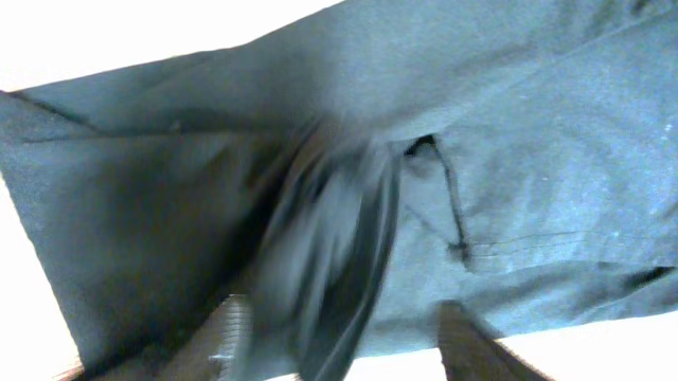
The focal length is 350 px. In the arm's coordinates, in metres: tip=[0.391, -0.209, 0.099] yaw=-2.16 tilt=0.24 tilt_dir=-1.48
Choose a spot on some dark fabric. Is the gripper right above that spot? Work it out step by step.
Dark fabric: pixel (149, 147)
Where the gripper would land: (306, 205)
Offset right in the picture ≈ -0.076 m
Offset up in the picture ≈ 0.030 m
Picture right, in the arm's axes = (cos(yaw), sin(yaw)) = (cos(-2.16), sin(-2.16)) = (-0.556, -0.831)
Picture up, in the arm's axes = (-sin(yaw), cos(yaw)) = (0.831, -0.556)
Move = offset right × picture right + offset up × picture up = -0.076 × (-0.556, -0.831) + 0.030 × (0.831, -0.556) = (0.067, 0.046) m
Goal = tip + move = (0.391, -0.209) + (0.067, 0.046) = (0.458, -0.163) m
Length of the move = √(0.067² + 0.046²) = 0.081 m
Lined up (within 0.02 m)? 0.081 ≥ 0.02, so no
